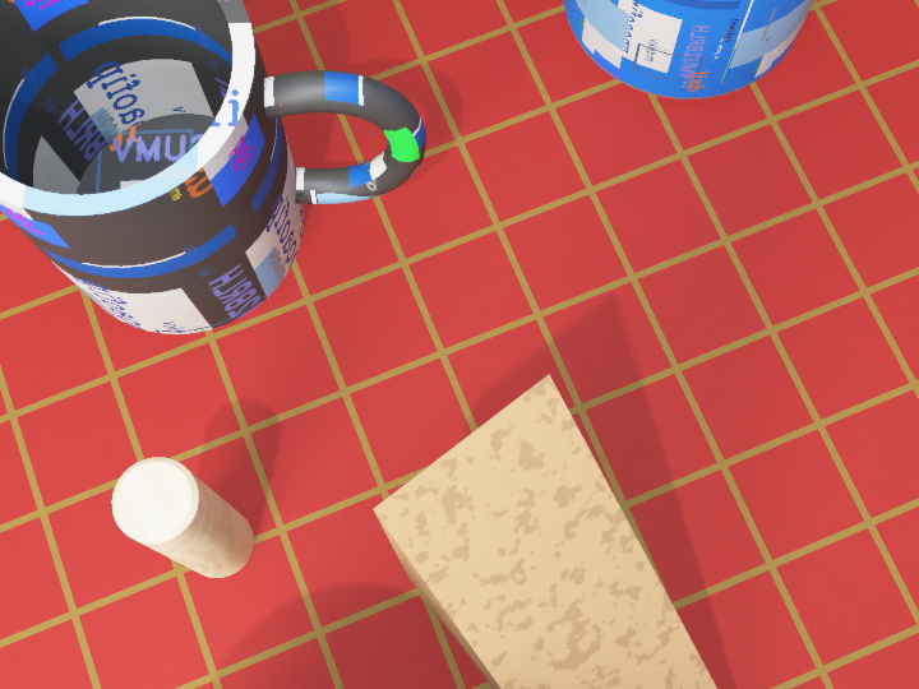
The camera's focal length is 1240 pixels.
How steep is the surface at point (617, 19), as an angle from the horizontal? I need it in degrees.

90

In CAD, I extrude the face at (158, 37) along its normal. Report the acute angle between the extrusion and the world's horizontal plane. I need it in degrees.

1

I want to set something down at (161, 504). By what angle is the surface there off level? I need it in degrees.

0

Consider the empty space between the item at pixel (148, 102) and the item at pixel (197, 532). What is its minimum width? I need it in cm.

5.0

